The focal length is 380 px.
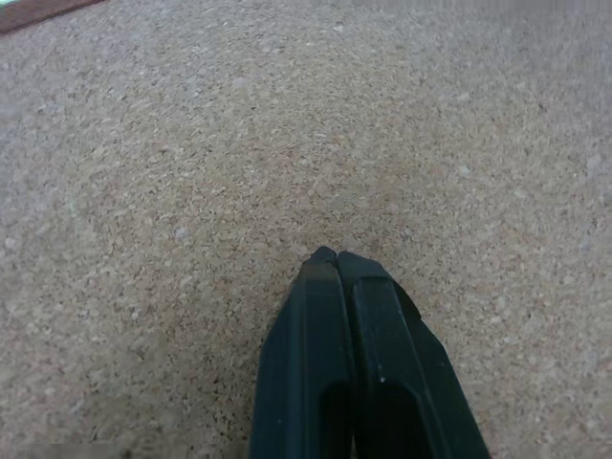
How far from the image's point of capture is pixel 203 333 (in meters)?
0.096

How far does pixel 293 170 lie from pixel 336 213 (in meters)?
0.021

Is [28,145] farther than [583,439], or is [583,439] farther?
[28,145]

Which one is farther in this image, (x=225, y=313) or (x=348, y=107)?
(x=348, y=107)

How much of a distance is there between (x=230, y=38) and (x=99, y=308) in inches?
4.58

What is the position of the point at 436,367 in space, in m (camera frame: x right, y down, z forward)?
(0.022, 0.023, 0.062)

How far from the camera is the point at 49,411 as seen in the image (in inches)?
3.38

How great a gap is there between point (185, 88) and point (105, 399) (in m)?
0.106

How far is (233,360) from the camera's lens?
93mm

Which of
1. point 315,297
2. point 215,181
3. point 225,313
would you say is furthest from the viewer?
point 215,181

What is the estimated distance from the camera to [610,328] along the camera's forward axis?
100 millimetres

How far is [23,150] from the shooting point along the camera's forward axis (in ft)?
0.399

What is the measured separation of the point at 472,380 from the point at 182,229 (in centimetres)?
8.8

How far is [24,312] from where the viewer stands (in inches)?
3.79

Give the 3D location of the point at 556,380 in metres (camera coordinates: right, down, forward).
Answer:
(0.063, 0.037, 0.094)

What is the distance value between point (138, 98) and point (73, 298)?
0.248 feet

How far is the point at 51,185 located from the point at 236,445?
94 millimetres

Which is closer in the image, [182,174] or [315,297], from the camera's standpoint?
[315,297]

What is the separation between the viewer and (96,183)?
0.382ft

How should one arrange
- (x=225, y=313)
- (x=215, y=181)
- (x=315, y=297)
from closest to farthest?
(x=315, y=297), (x=225, y=313), (x=215, y=181)

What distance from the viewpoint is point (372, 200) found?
4.61 inches

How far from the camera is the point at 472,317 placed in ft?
0.330

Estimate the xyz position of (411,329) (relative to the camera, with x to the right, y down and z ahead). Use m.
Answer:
(0.020, 0.018, 0.069)
